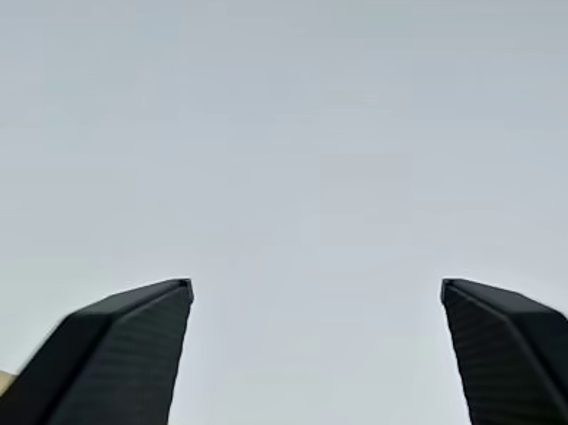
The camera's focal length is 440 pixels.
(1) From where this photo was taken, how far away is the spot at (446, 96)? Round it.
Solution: 72 centimeters
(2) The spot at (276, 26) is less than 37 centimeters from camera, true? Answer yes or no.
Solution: No
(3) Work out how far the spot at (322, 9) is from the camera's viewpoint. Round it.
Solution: 76 centimeters
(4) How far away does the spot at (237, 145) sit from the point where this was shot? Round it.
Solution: 76 centimeters
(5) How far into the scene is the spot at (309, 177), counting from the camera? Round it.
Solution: 74 centimeters
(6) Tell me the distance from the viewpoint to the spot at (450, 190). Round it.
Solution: 69 centimeters
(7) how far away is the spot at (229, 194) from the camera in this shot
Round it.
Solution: 76 centimeters
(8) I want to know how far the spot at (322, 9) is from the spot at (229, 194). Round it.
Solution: 35 centimeters
